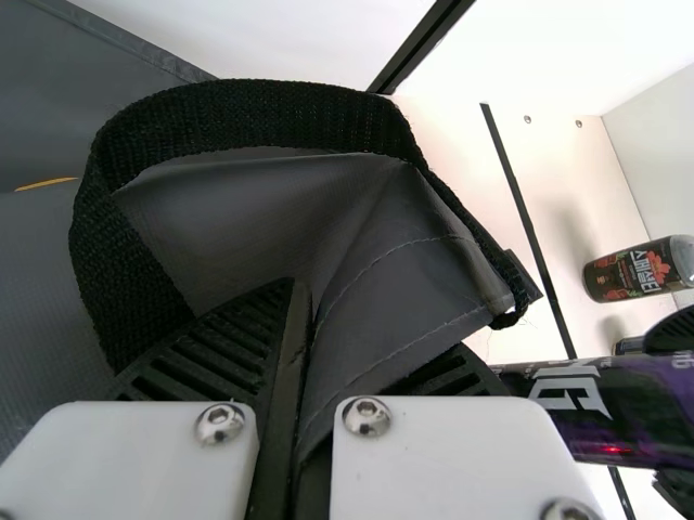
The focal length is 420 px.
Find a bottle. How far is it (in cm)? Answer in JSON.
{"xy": [640, 271], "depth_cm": 52.2}
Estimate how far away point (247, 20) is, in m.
0.35
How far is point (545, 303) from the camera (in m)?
0.53
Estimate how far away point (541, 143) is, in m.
0.64
